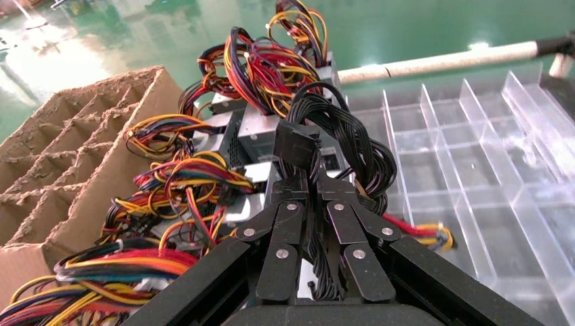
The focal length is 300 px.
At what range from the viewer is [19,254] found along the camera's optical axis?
0.326 metres

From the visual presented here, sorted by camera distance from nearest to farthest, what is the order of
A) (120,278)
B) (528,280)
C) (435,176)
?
(120,278) < (528,280) < (435,176)

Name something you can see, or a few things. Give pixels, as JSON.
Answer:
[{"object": "cardboard divider box", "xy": [74, 150]}]

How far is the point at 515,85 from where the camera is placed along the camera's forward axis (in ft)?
1.778

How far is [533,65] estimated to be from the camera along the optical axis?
57.7cm

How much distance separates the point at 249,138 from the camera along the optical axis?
43.5 cm

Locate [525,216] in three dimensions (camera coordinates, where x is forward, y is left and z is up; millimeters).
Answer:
(398, -320, -68)

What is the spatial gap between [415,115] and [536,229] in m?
0.287

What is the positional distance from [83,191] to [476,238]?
1.665 feet

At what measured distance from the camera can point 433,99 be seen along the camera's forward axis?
60.4cm

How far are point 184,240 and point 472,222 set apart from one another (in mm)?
365

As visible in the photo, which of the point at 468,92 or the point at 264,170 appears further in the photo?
the point at 468,92

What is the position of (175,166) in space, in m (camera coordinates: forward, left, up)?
(0.303, 0.117, 0.000)

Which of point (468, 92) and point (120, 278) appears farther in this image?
point (468, 92)

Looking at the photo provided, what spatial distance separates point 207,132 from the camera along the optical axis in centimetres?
43.7

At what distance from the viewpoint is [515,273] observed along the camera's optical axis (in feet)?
1.184

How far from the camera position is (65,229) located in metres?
0.338

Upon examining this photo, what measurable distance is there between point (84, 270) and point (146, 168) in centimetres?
25.0
